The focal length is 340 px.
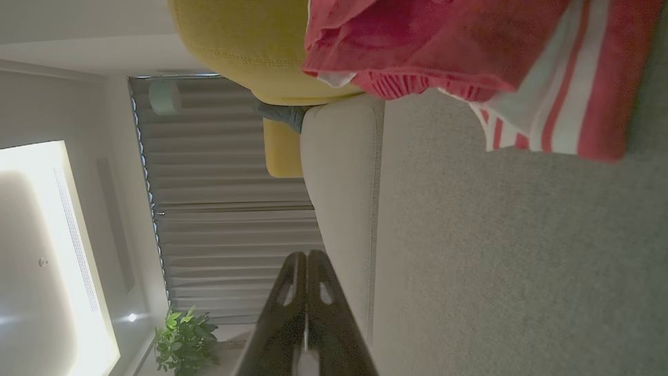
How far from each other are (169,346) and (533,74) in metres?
4.01

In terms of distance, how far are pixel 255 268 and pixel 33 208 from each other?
2345mm

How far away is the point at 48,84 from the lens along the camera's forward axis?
263.2 centimetres

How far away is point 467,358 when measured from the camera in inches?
8.22

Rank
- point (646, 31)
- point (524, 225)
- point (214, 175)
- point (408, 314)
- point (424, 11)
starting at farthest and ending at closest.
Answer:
point (214, 175)
point (408, 314)
point (524, 225)
point (424, 11)
point (646, 31)

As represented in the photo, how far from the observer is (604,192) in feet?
0.43

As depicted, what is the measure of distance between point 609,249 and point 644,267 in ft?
0.04

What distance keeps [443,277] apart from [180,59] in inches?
110.62

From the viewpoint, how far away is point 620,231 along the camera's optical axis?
125 millimetres

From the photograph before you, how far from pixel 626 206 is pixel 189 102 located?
3.94 meters

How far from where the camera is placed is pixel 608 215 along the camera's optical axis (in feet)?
0.42

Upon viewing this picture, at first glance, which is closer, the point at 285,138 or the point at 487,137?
the point at 487,137

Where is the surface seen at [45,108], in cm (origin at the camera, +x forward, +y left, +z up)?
(256.7, 229.4, 64.5)

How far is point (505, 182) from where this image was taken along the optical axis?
182 mm

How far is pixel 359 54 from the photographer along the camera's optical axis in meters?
0.15

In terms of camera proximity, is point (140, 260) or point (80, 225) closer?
point (80, 225)

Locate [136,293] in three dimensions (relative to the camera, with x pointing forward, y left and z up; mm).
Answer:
(3808, 2411, -1271)

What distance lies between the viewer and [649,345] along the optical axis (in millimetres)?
113

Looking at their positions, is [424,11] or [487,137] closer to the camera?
[424,11]

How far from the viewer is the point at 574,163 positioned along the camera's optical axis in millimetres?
144

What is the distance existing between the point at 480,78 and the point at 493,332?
5.44 inches

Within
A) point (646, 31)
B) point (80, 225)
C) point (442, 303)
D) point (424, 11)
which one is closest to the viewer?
point (646, 31)

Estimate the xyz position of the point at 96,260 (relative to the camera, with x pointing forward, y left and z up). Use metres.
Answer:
(3.067, 2.329, -0.696)
